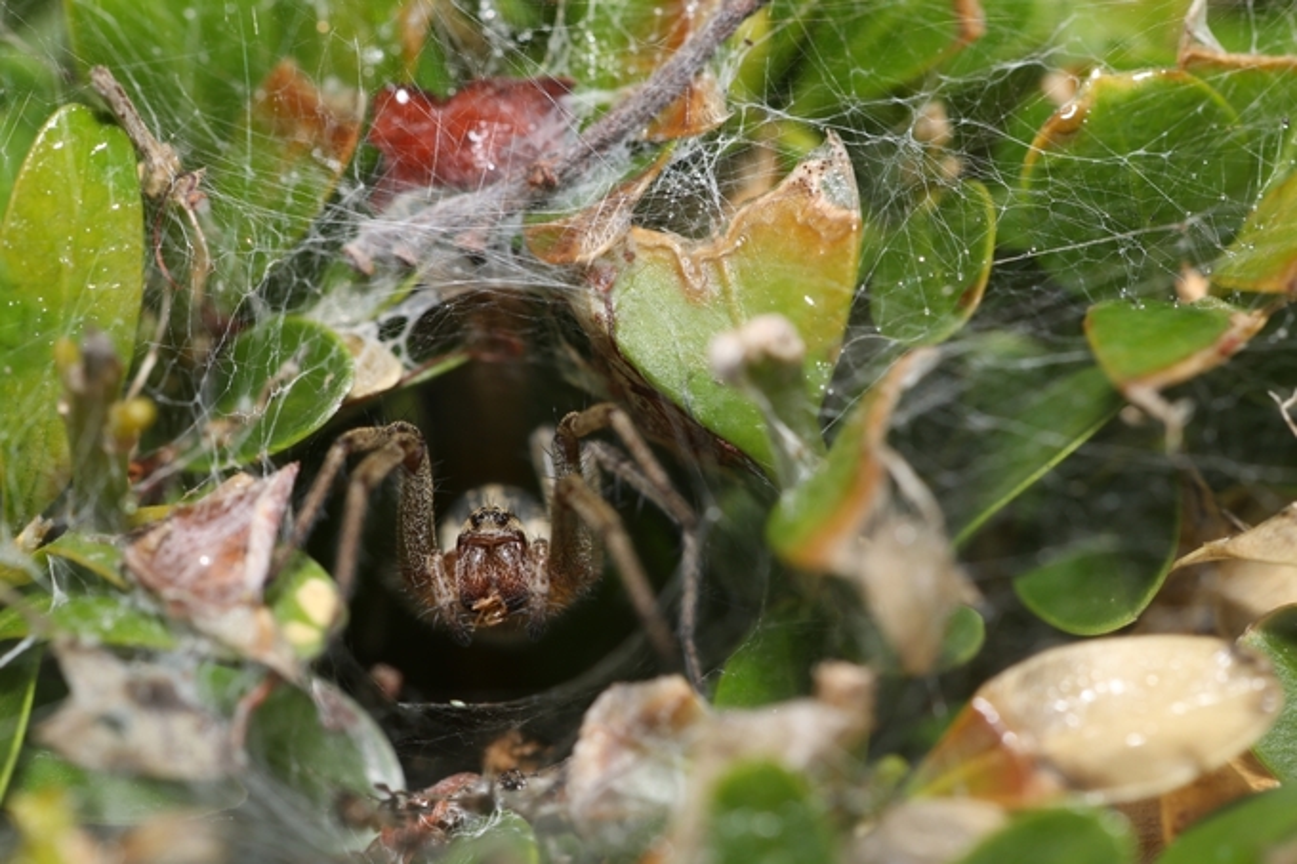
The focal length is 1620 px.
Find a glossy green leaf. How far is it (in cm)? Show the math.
Location: (744, 287)
Edges: (649, 382), (851, 187)
Span in pixels = √((851 - 649)² + (382 - 187)²) = 281 px
Actual span ≈ 1.1 cm
Depth = focal length × actual span / span in pixels = 1620 × 1.1 / 281 = 6.3 cm
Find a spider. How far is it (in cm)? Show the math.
Location: (502, 536)
Edges: (304, 506), (697, 555)
Span in pixels = √((697 - 304)² + (555 - 506)²) = 396 px
Actual span ≈ 1.8 cm
Depth = focal length × actual span / span in pixels = 1620 × 1.8 / 396 = 7.4 cm
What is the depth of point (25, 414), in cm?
6.1
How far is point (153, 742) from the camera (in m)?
0.05
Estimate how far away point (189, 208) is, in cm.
6.9
